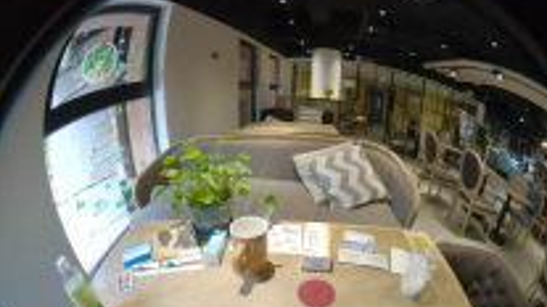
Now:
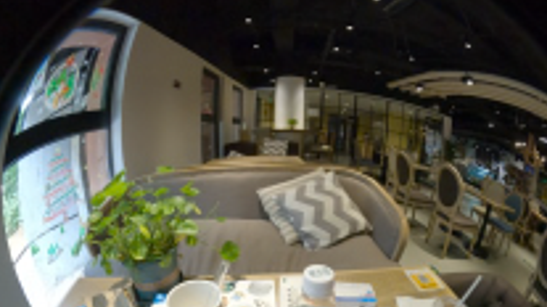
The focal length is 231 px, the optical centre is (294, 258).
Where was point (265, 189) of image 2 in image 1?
[299, 155]
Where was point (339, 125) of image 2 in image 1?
[376, 97]
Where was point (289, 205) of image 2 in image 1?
[319, 170]
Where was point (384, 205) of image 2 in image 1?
[402, 178]
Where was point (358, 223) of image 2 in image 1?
[378, 192]
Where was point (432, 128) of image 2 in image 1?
[466, 111]
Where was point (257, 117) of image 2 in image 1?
[294, 85]
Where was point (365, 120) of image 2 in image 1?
[401, 96]
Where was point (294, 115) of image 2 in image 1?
[330, 85]
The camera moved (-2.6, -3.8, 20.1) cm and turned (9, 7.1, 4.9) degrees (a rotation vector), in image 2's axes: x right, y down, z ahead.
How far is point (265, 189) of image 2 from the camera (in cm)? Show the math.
Match in image 1: (299, 155)
Lens distortion: too large to triangulate
Estimated depth ≈ 127.6 cm
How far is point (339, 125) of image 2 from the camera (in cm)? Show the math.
Match in image 1: (376, 97)
Lens distortion: too large to triangulate
Estimated depth ≈ 512.8 cm
